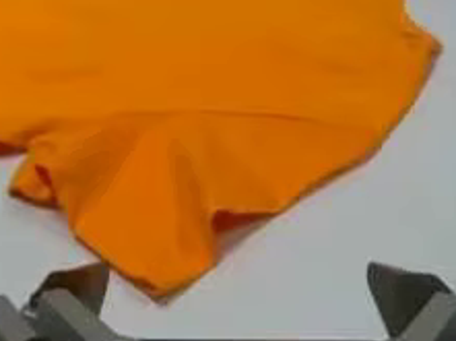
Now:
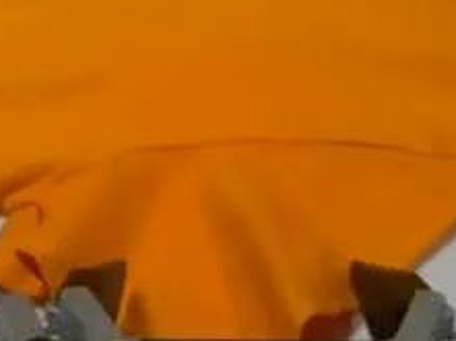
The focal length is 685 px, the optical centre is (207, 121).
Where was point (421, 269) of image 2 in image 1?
[308, 197]
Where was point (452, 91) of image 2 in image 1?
[362, 85]
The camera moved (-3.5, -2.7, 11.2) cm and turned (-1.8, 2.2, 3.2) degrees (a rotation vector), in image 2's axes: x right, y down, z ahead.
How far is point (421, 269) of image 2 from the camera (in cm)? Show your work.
In image 1: (308, 197)
Lens distortion: small
With the camera's turn undone = (308, 197) rotated by (1.8, -2.2, -3.2) degrees = (284, 170)
Disparity in x = 284 - 421 = -137 px
Pixels from centre = 284 - 207 = 77 px
Depth = (focal length * move right - pixels from centre * move ahead) / disparity = (685 * (-3.5) - 77 * 11.2) / (-137) = (-2397.5 - 862.4) / (-137) = -3259.9 / (-137) = 23.8 cm
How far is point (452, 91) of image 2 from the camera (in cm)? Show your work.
In image 1: (362, 85)
Lens distortion: small
With the camera's turn undone = (362, 85) rotated by (1.8, -2.2, -3.2) degrees = (332, 56)
Disparity in x = 332 - 452 = -120 px
Pixels from centre = 332 - 207 = 125 px
Depth = (focal length * move right - pixels from centre * move ahead) / disparity = (685 * (-3.5) - 125 * 11.2) / (-120) = (-2397.5 - 1400) / (-120) = -3797.5 / (-120) = 31.6 cm
